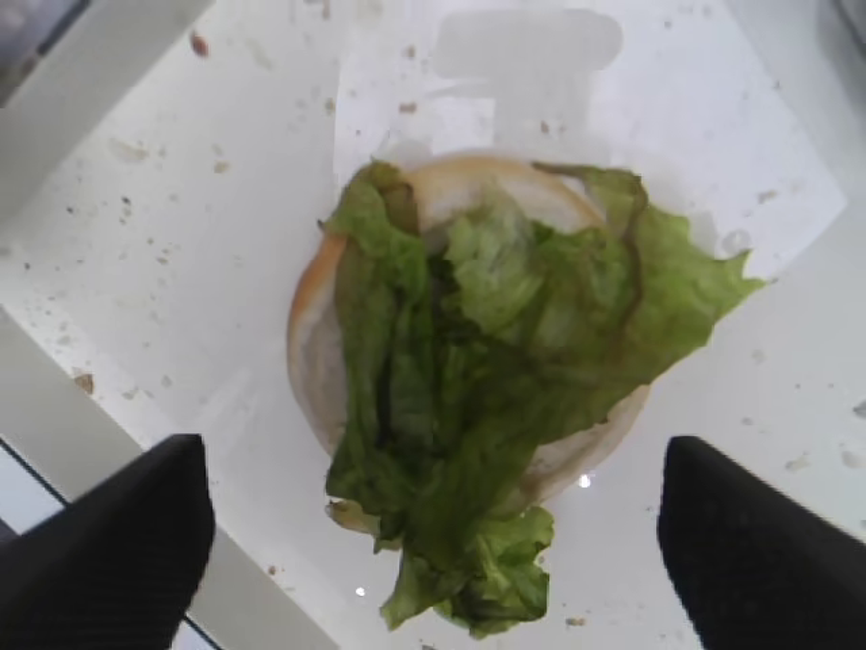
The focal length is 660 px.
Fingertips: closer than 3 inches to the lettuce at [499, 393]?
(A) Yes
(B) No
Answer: (A)
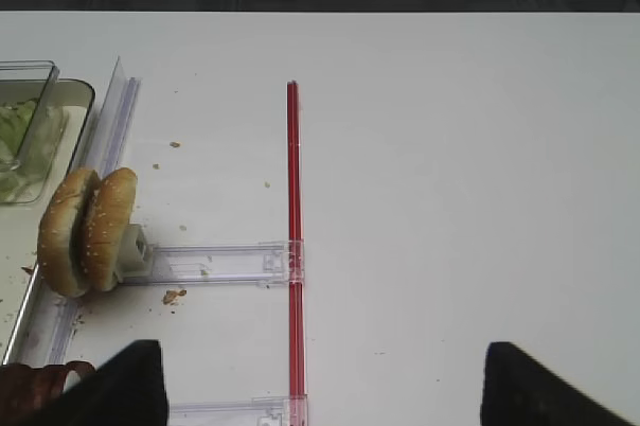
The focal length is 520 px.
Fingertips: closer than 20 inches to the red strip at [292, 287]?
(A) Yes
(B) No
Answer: (A)
